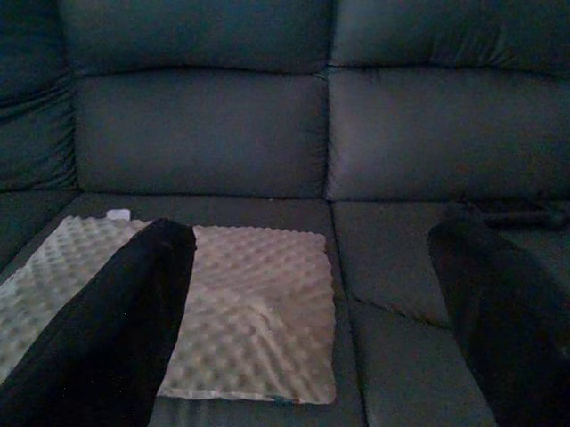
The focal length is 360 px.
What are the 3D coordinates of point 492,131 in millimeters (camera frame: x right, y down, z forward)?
(408, -154, 707)

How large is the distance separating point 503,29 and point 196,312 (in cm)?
72.9

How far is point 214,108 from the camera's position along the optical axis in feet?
2.330

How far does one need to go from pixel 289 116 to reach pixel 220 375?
1.664 ft

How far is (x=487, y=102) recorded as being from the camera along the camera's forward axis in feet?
2.314

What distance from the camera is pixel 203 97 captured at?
71.0 centimetres

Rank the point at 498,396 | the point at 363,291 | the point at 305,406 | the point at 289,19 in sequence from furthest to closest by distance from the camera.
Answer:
the point at 289,19
the point at 363,291
the point at 305,406
the point at 498,396

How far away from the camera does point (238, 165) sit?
2.368 ft

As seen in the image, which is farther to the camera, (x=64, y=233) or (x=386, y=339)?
(x=64, y=233)

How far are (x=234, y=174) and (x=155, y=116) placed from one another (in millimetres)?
192

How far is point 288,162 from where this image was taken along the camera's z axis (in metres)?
0.731

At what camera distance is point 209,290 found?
439mm

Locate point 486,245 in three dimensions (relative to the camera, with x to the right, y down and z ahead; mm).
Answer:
(44, 8, 79)

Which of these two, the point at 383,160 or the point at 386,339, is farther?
the point at 383,160

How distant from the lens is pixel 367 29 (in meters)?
0.673

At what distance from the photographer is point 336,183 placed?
74.0 cm

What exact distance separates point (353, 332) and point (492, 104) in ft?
1.772

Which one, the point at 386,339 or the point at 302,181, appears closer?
the point at 386,339

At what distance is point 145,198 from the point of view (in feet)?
2.379

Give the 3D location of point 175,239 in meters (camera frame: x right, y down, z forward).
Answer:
(-0.025, 0.007, 0.081)

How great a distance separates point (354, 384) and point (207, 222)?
0.372 meters

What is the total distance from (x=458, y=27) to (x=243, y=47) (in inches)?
15.80

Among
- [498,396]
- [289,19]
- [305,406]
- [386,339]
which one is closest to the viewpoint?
[498,396]
